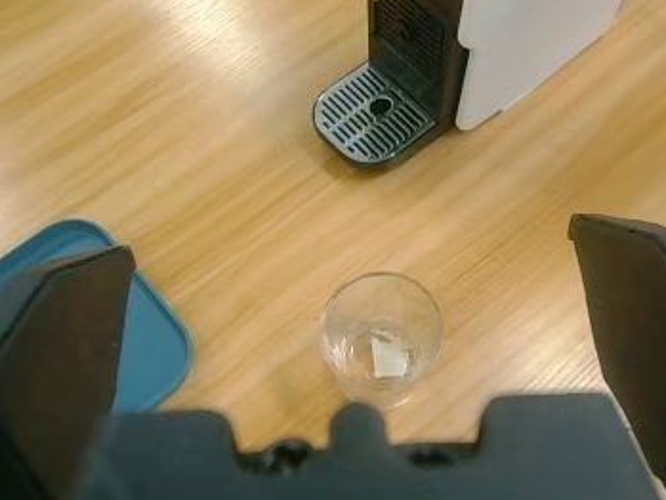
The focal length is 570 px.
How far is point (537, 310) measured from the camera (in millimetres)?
405

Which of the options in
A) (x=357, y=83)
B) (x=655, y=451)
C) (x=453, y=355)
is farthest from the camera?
(x=357, y=83)

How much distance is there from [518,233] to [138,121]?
0.33 meters

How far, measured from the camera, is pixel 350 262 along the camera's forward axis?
1.412 ft

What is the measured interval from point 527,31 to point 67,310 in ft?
1.28

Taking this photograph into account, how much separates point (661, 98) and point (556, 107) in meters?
0.09

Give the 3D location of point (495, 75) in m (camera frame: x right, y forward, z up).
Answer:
(0.119, 0.422, 0.128)

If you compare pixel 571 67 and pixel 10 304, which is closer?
pixel 10 304

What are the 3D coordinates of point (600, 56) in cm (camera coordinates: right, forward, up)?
(23.2, 49.8, 16.8)

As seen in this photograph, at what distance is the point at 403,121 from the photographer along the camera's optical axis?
451 mm

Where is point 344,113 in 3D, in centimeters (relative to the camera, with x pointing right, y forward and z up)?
(0.9, 45.8, 10.8)

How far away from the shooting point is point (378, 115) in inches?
17.90

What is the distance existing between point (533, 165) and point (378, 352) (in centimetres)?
19.9

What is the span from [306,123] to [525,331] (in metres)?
0.25

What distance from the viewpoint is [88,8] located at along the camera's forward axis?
21.84 inches

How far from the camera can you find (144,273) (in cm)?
43.6

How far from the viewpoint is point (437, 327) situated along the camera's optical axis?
1.317ft

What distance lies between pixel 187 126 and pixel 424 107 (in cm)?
19.9

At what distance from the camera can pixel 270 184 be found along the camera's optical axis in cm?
46.4

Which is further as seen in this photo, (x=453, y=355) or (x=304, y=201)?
(x=304, y=201)

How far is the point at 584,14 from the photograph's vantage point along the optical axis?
1.449 ft

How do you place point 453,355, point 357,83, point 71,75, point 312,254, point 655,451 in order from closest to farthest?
point 655,451
point 453,355
point 312,254
point 357,83
point 71,75

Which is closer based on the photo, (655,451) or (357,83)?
(655,451)
